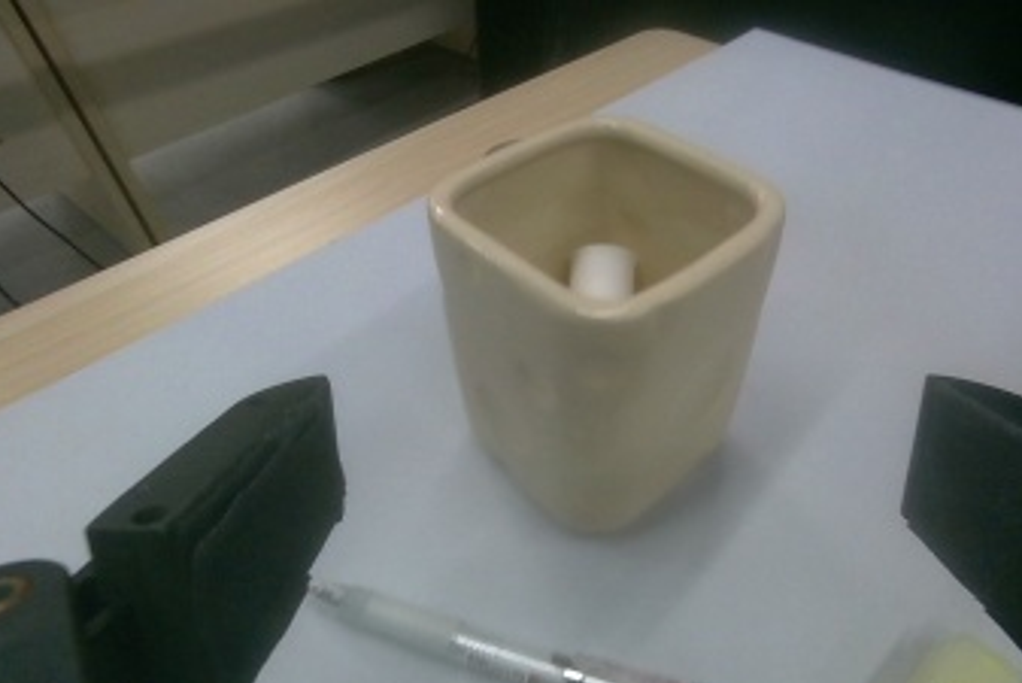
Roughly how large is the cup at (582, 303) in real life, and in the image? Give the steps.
Physical size ≈ 12.7 cm
Edge pixels: (530, 496), (632, 124)
Apparent size = √((632 - 530)² + (496 - 124)²) = 386 px
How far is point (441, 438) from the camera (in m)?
0.262
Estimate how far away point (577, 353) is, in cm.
16.0
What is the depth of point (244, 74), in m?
1.351
